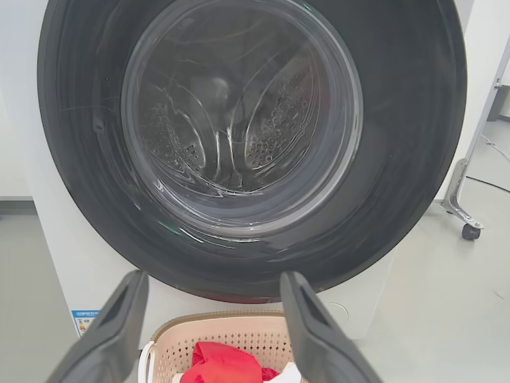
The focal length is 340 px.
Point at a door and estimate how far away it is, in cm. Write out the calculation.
Location: (411, 123)
Opposite edges: (49, 145), (456, 145)
Size in the image = 456 - 49 = 407 px
Real size ~ 44.9 cm
Distance from the camera = focal length * real size / size in the image = 340 * 44.9 / 407 = 37.5 cm
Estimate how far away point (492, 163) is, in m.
1.705
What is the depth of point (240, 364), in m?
0.480
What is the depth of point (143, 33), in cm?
37.9
